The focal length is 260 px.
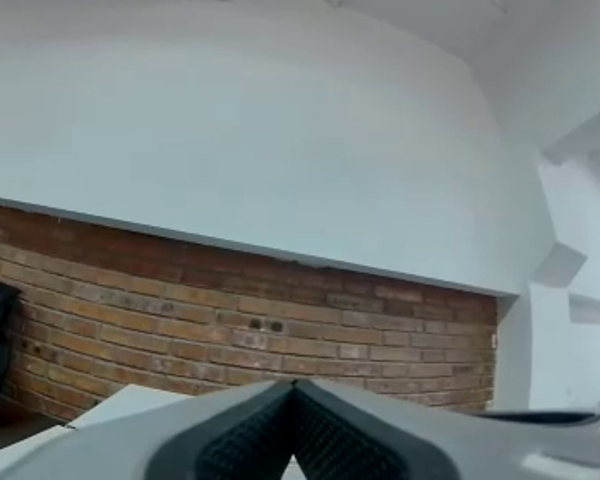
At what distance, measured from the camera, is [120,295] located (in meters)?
0.731

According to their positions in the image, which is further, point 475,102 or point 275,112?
point 475,102

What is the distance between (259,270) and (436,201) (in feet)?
2.478

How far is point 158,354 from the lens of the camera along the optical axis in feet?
2.327

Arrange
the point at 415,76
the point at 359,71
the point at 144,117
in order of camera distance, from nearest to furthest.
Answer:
the point at 144,117 → the point at 359,71 → the point at 415,76

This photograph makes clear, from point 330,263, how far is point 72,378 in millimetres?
940

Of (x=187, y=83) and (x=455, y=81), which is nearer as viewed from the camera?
(x=187, y=83)

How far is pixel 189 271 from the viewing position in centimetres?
81.1

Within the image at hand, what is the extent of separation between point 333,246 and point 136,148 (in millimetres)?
726

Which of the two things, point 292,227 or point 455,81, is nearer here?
point 292,227

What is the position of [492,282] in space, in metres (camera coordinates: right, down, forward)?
(0.828, 0.169, 0.957)

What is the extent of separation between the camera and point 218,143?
2.723 feet

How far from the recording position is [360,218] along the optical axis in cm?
87.4

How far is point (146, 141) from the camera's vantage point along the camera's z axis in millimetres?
770

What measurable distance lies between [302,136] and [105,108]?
0.743 m

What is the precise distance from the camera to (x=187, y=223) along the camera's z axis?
724 mm

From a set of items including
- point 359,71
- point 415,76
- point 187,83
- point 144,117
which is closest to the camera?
point 144,117

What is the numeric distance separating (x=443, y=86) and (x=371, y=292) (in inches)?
51.22

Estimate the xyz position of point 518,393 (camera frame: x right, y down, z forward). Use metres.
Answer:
(0.965, 0.654, 0.826)

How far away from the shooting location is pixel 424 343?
936 millimetres

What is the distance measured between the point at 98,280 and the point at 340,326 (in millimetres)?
848

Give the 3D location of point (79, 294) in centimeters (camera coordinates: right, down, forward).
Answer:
(-73.4, 17.0, 69.4)

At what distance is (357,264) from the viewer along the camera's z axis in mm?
831
